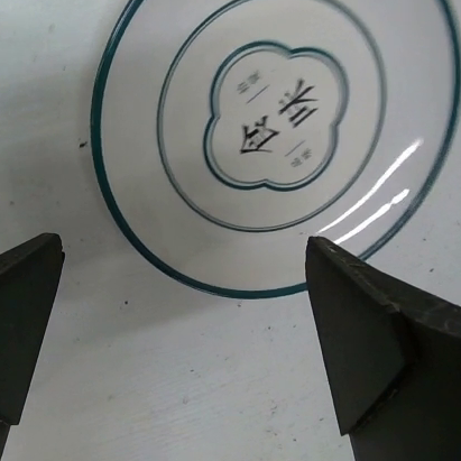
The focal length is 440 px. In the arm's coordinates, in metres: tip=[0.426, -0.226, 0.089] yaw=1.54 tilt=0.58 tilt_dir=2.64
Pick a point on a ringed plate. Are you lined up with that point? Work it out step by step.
Ringed plate: pixel (278, 113)
Going straight down, the gripper lands at: (143, 175)
Error right in the picture ≈ 0.069 m
Error up in the picture ≈ 0.028 m
Picture right, in the arm's axes = (cos(yaw), sin(yaw)) = (cos(1.54), sin(1.54)) = (0.031, 1.000)
Picture up, in the arm's axes = (-sin(yaw), cos(yaw)) = (-1.000, 0.031)
Move = error right * picture right + error up * picture up = 0.069 * (0.031, 1.000) + 0.028 * (-1.000, 0.031) = (-0.026, 0.070) m
New position = tip + move = (0.426, -0.226) + (-0.026, 0.070) = (0.400, -0.156) m
Distance to move = sqrt((-0.026)^2 + 0.070^2) = 0.075 m
Lined up (within 0.02 m)? 0.075 >= 0.02, so no
